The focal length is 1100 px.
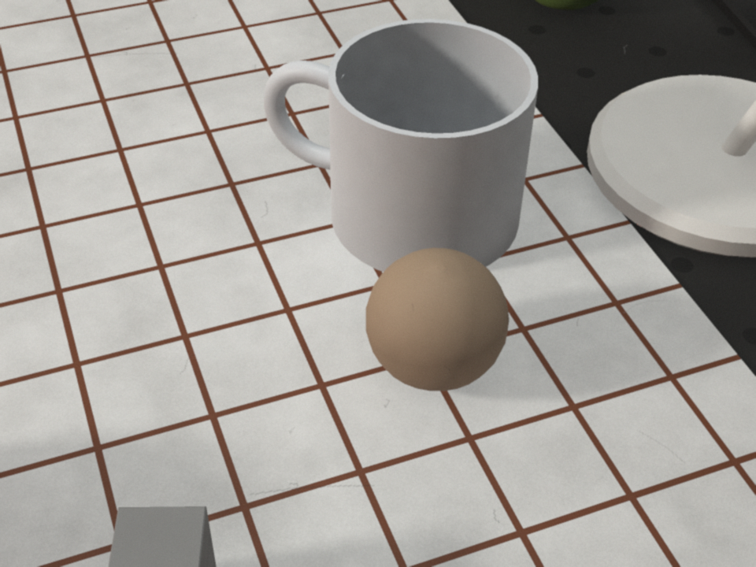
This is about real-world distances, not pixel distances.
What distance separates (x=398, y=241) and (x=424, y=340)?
0.081 metres

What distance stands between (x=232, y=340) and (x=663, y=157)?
0.225 metres

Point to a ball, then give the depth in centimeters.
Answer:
(437,319), 40.9 centimeters

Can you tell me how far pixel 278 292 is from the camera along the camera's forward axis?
487 mm

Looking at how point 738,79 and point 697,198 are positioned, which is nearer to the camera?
point 697,198

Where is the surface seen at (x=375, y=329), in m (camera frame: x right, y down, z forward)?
(-0.001, 0.018, 0.424)

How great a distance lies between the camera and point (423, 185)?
45.6cm

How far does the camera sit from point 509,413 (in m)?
0.440

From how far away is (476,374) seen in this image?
1.393 feet

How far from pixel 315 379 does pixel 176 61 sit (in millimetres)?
248

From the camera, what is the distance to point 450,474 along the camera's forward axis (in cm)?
41.9

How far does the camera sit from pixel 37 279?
491 millimetres

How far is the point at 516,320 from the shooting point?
477mm

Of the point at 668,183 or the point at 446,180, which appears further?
the point at 668,183

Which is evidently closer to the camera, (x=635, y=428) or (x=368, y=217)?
(x=635, y=428)

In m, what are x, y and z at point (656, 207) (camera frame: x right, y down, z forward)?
(0.128, -0.035, 0.507)

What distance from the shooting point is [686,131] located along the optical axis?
54.6cm

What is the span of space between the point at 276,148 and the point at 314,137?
0.021 m
